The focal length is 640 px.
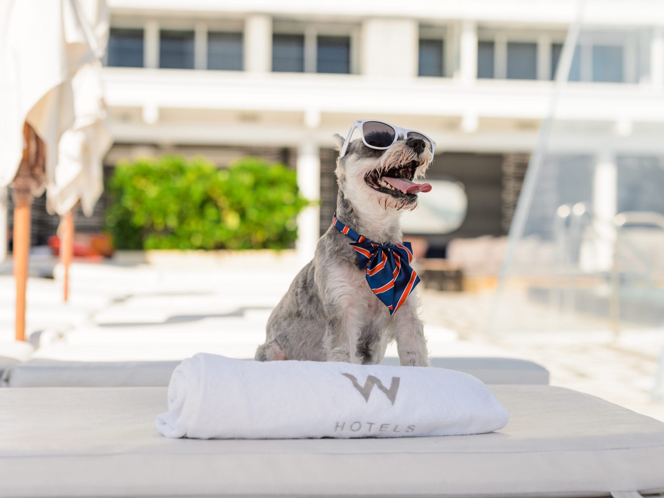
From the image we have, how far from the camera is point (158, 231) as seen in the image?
10.6 m

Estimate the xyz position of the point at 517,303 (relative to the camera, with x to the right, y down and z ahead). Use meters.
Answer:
(2.36, 0.70, 8.16)

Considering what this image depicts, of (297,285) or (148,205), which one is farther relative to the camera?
(148,205)

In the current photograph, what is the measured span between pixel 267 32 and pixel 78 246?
748 centimetres

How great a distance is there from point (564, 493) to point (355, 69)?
58.0 feet

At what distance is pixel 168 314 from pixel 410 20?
1488 centimetres

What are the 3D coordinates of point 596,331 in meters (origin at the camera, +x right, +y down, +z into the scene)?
(3.18, 0.99, 7.73)

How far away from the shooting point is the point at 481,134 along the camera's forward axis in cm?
1729

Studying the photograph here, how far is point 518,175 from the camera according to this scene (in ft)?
68.1

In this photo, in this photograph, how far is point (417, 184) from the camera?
194 cm

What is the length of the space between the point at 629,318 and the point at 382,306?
6306mm

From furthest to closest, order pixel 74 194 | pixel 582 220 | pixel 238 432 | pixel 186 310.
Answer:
pixel 582 220 → pixel 74 194 → pixel 186 310 → pixel 238 432

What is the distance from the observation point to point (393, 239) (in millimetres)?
2165

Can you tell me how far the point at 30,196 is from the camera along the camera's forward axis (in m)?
3.64

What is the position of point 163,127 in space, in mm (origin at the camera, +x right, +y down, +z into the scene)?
(-4340, -3135, 16369)

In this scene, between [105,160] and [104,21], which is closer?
[104,21]

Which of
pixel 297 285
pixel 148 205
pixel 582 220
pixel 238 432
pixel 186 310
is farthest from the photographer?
pixel 148 205

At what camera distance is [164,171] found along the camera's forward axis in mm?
10279

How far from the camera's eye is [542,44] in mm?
18406

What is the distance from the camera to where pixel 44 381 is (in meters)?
2.48

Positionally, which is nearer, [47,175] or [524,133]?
[47,175]

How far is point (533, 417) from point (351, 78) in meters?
15.1

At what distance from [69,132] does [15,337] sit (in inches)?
103
